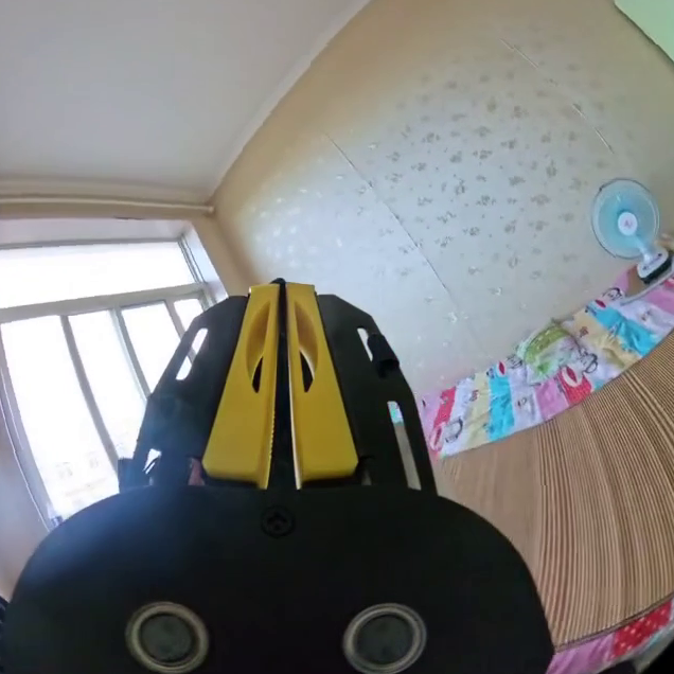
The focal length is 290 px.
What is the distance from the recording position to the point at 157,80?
115.5 centimetres

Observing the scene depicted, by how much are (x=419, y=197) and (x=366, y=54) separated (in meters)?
1.110

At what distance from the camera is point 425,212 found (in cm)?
168.9

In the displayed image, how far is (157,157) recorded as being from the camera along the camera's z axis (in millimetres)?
1710

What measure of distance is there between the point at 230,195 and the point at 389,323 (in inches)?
70.50

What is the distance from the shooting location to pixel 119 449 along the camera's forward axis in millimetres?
1319

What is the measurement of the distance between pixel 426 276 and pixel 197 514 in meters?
1.933

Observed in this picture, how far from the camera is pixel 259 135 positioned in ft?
6.728

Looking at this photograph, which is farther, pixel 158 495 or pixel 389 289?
pixel 389 289

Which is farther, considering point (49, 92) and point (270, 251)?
point (270, 251)

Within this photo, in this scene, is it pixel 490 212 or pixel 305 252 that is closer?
pixel 490 212

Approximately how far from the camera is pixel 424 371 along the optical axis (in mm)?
2021

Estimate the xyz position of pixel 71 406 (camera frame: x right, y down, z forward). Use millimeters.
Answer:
(-1427, 456, 1198)

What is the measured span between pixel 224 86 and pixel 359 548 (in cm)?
246.4

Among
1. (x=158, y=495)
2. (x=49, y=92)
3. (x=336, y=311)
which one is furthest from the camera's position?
(x=49, y=92)

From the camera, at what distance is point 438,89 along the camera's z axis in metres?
1.361

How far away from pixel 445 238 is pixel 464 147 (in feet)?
1.816

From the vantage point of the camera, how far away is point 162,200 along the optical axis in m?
2.006

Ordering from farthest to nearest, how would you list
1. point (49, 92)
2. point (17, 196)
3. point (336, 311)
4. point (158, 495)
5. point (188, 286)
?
point (188, 286) → point (17, 196) → point (49, 92) → point (336, 311) → point (158, 495)

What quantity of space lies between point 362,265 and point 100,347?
5.997ft

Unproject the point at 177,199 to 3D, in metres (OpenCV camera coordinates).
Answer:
(-1.372, -1.185, 2.141)

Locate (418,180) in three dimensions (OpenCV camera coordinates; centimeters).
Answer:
(52.9, -91.8, 163.2)

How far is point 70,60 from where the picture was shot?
0.659 metres
